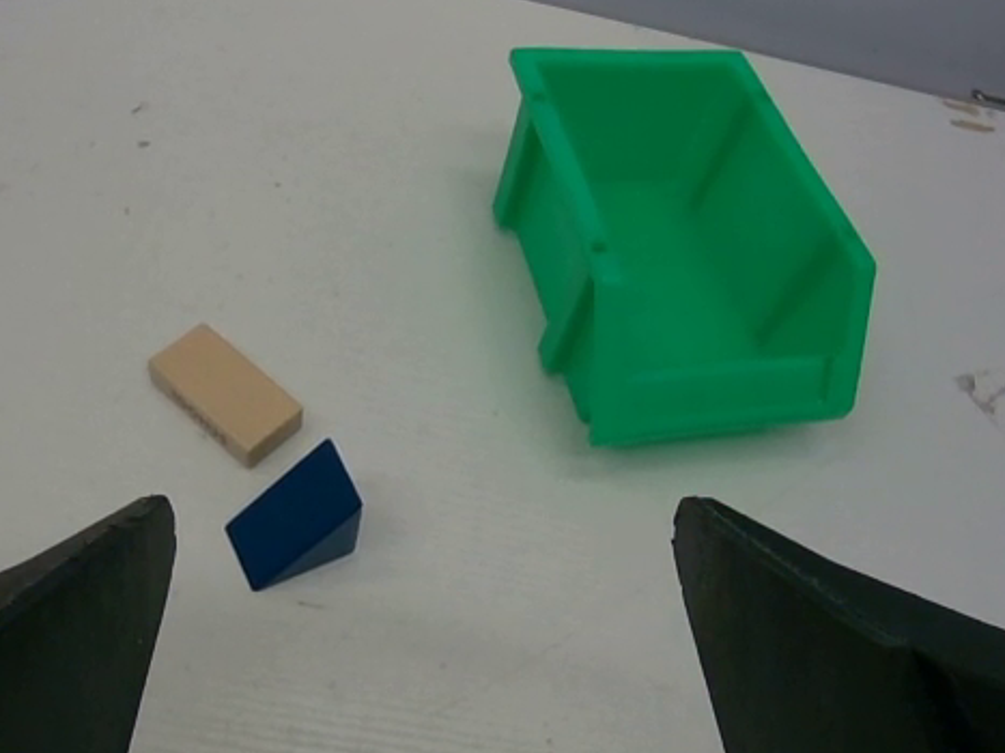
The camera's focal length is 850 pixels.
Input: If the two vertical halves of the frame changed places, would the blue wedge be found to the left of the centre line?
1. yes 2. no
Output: 2
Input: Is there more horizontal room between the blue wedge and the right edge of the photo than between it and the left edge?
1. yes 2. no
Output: 1
